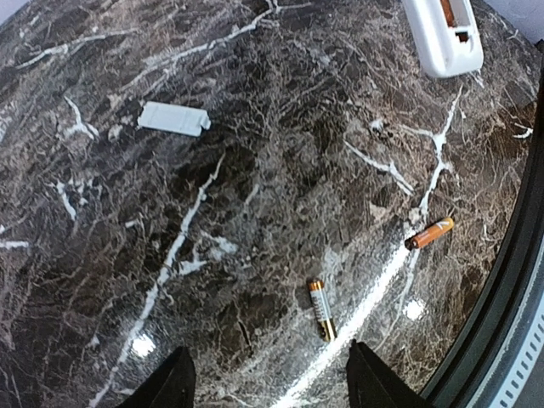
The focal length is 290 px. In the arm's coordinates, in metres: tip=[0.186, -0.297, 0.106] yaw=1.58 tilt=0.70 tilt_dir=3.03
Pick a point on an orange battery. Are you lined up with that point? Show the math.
Orange battery: at (437, 229)
Where the gripper would land if lowered vertically: (257, 325)
Offset right in the picture ≈ 0.142 m
Offset up in the picture ≈ 0.061 m
Picture right, in the arm's axes = (cos(yaw), sin(yaw)) = (cos(1.58), sin(1.58)) = (-0.009, 1.000)
Picture up, in the arm's axes = (-sin(yaw), cos(yaw)) = (-1.000, -0.009)
Move = offset right × picture right + offset up × picture up = 0.142 × (-0.009, 1.000) + 0.061 × (-1.000, -0.009) = (-0.062, 0.141) m
Goal = tip + move = (0.186, -0.297) + (-0.062, 0.141) = (0.124, -0.156) m
Length of the move = √((-0.062)² + 0.141²) = 0.154 m
Lined up (within 0.02 m)? 0.154 ≥ 0.02, so no
